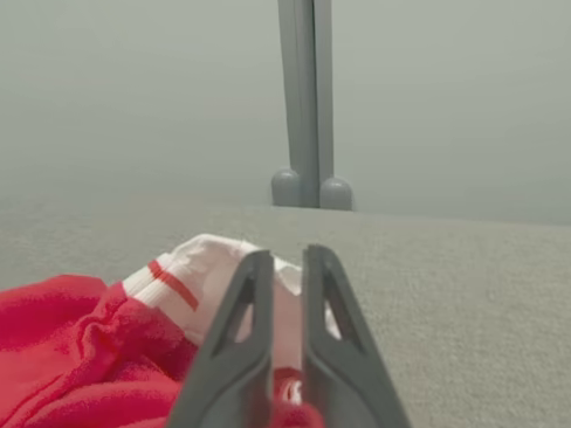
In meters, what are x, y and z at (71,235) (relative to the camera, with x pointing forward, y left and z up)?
(0.382, 0.142, -0.014)

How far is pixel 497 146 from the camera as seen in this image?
0.64 m

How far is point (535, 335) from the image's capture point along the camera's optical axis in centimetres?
27.5

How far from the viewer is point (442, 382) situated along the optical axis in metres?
0.25

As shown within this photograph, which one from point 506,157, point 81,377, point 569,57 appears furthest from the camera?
point 506,157

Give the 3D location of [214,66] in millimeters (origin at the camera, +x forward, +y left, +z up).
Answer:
(692, 86, 178)

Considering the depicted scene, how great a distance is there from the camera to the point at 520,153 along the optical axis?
0.64 meters

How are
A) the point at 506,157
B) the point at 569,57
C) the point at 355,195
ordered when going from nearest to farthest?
the point at 569,57 → the point at 506,157 → the point at 355,195

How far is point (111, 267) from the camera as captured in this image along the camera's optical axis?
0.34 m

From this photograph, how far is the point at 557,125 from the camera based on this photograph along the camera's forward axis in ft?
2.01

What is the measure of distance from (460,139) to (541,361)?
42.7 cm

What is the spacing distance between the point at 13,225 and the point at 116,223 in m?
0.08

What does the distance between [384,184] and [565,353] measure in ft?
1.49

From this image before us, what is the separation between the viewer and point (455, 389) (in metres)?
0.24

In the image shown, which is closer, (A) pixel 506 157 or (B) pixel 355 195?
(A) pixel 506 157

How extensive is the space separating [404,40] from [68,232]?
40.0cm

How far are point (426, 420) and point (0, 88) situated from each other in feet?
2.47

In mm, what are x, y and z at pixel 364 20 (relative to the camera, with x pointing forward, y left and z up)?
(609, -82, 204)

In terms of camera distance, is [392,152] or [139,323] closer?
[139,323]

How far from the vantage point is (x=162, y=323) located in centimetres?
17.9

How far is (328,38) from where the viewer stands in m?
0.63

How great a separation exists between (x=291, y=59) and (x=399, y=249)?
377mm

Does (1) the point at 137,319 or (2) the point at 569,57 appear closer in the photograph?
(1) the point at 137,319
